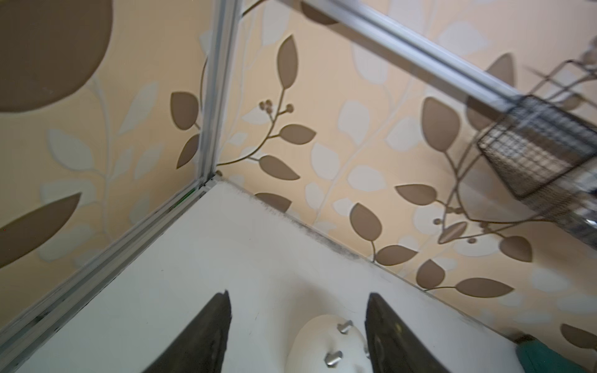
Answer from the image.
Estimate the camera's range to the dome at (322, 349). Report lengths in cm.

The depth is 27.0 cm.

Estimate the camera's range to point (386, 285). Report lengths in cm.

The depth is 50.8 cm.

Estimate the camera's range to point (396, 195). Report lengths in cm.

The depth is 46.3 cm.

